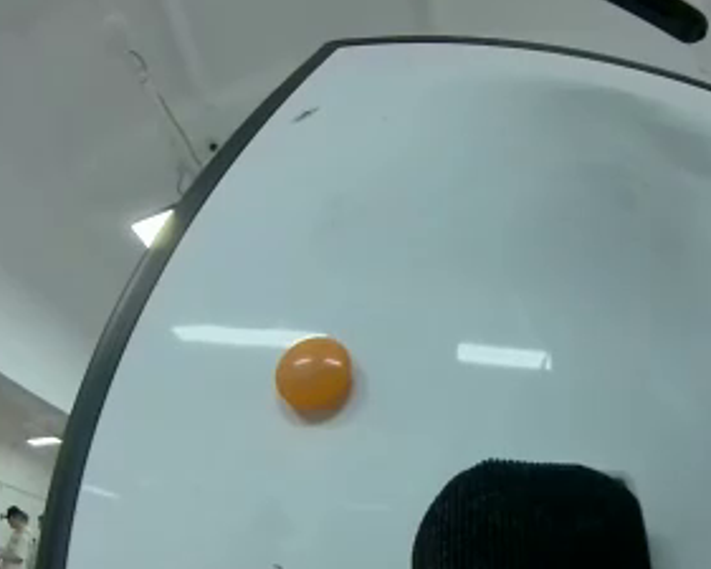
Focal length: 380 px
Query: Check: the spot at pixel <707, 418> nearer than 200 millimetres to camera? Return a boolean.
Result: True
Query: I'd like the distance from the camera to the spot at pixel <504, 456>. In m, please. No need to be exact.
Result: 0.12 metres.
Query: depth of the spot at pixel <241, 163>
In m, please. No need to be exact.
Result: 0.31 metres.
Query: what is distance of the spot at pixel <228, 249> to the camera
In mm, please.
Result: 242 millimetres.
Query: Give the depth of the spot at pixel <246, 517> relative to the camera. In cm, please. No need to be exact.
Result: 13 centimetres.
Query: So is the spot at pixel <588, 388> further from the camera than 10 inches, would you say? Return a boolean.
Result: False
